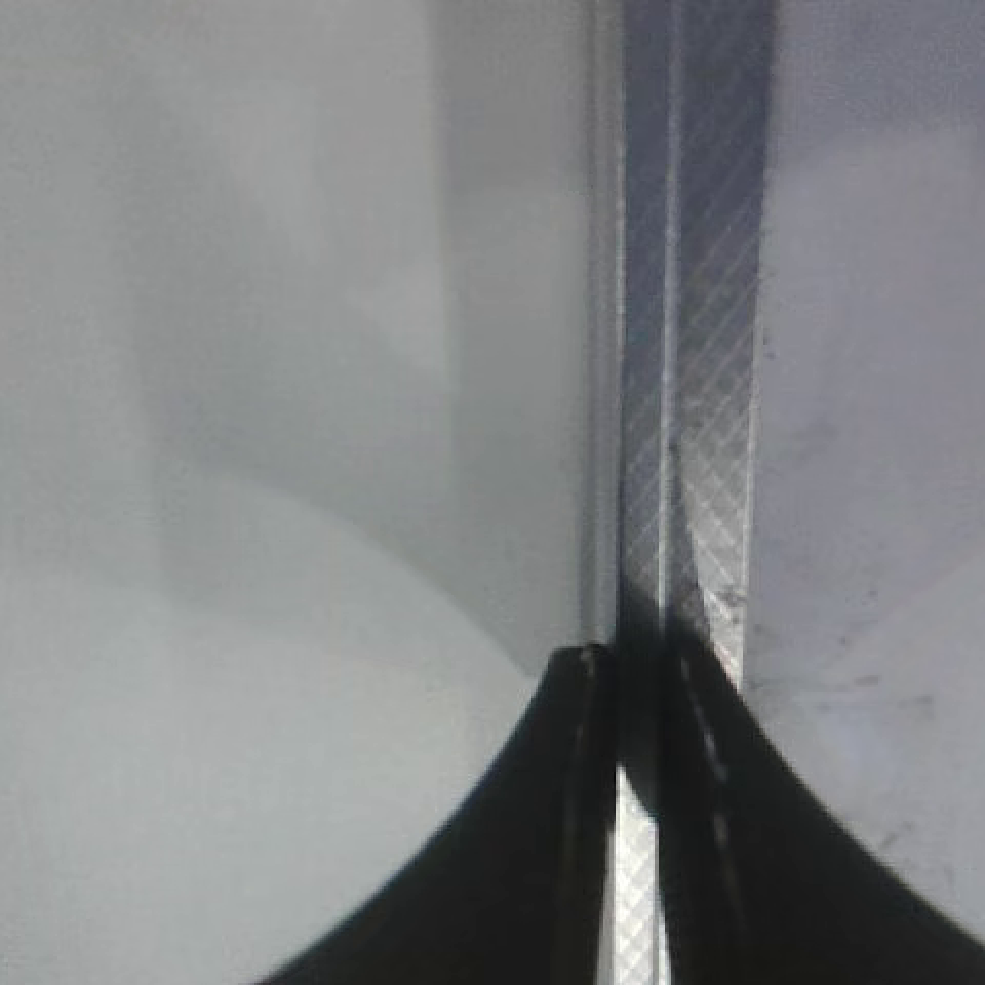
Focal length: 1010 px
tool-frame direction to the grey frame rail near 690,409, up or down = Up.
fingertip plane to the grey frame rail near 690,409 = 14 millimeters.
